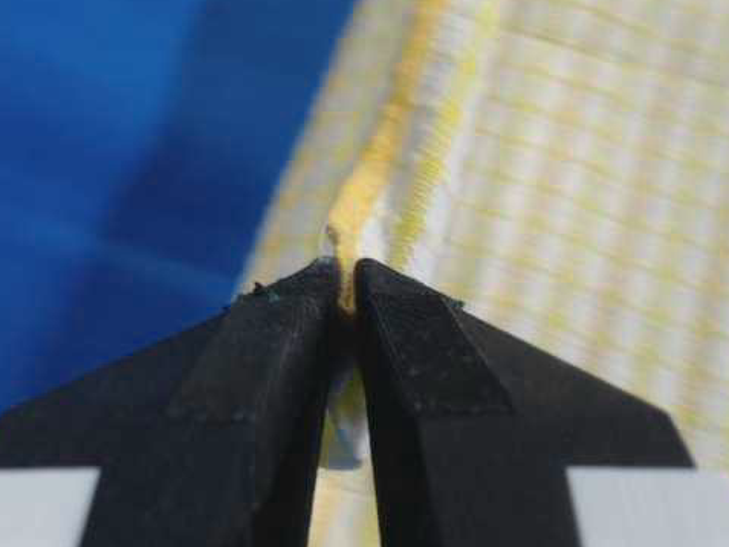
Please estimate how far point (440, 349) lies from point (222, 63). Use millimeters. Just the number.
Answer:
165
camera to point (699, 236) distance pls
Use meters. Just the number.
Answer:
0.262
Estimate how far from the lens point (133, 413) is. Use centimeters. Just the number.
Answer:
9.3
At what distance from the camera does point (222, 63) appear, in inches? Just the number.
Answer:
10.2
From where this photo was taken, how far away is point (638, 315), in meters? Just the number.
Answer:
0.249
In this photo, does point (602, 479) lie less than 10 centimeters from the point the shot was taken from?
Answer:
yes
